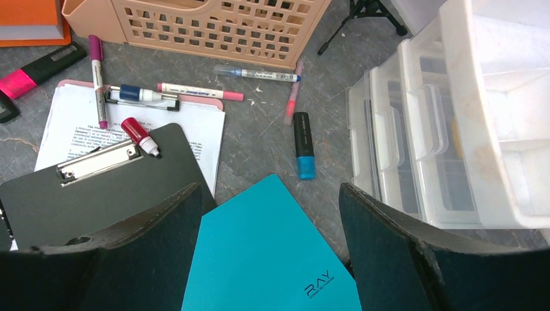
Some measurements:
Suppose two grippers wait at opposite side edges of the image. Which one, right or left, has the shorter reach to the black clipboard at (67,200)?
left
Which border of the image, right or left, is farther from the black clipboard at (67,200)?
right
